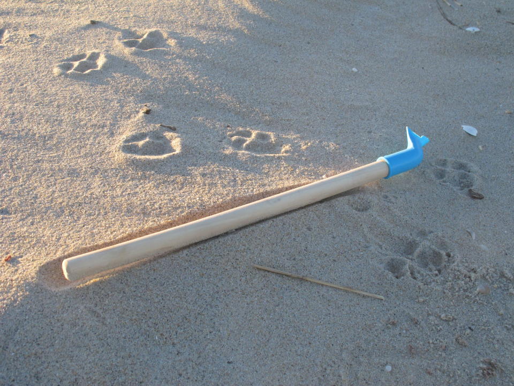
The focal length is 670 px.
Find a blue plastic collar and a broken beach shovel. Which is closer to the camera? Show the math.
Blue plastic collar: pixel (406, 155), depth: about 81.6 cm
Broken beach shovel: pixel (242, 213), depth: about 72.3 cm
Depths: 72.3 < 81.6
Closer to the camera: broken beach shovel
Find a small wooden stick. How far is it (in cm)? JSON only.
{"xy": [318, 281], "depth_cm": 71.0}
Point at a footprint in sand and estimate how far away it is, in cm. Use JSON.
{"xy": [418, 259], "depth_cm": 74.1}
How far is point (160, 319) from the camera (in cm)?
67.1
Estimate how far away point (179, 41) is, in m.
1.078
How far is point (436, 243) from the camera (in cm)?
75.9
